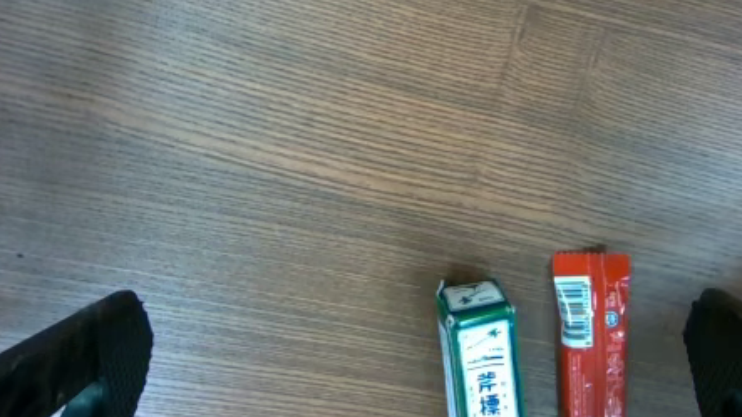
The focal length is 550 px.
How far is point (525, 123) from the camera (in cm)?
24.3
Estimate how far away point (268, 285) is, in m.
0.239
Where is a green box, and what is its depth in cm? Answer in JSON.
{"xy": [478, 317], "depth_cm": 22.2}
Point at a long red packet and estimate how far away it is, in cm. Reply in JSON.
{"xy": [590, 272], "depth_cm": 24.7}
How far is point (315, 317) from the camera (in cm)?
24.3
